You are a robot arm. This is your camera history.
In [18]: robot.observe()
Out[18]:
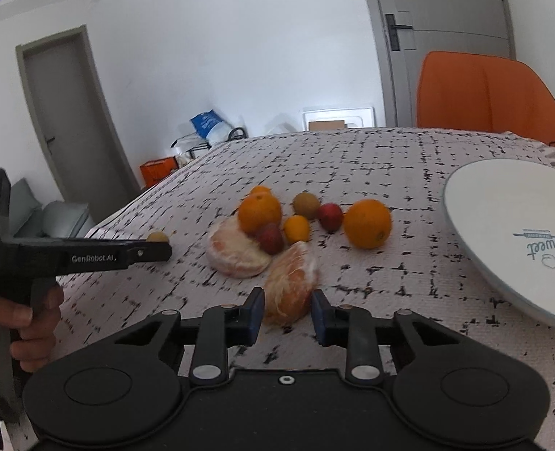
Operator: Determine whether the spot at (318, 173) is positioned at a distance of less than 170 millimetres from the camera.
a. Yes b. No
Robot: b
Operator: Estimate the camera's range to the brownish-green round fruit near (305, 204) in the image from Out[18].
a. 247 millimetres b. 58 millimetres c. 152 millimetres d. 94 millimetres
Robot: a
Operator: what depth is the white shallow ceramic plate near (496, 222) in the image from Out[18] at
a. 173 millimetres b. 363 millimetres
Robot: a
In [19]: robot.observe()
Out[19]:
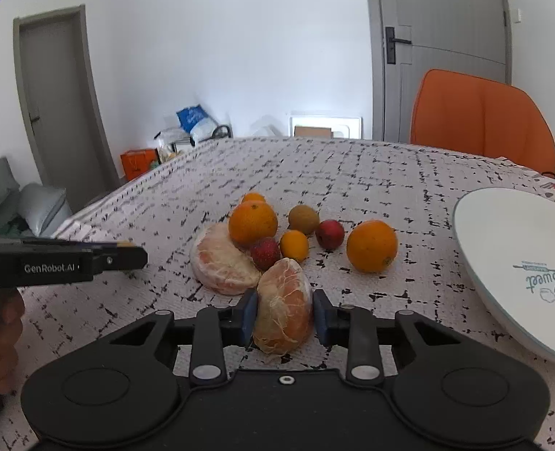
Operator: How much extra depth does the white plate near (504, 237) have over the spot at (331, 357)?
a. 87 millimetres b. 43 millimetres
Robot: b
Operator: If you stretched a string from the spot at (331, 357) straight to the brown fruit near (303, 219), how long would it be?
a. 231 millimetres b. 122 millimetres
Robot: b
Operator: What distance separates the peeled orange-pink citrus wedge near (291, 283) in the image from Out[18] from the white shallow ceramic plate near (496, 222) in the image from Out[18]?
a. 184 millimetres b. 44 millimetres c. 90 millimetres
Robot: a
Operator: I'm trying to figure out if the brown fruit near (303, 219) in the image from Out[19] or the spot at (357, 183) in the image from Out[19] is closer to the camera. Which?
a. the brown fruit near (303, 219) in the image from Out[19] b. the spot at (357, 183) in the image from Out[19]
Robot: a
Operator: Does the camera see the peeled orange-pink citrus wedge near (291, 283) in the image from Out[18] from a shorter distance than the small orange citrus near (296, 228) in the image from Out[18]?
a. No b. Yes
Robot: b
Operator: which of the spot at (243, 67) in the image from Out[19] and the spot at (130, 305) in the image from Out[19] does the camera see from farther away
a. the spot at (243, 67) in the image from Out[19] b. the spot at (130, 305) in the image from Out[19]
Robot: a
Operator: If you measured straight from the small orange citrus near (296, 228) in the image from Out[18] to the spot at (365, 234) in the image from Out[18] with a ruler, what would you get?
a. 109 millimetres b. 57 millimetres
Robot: b
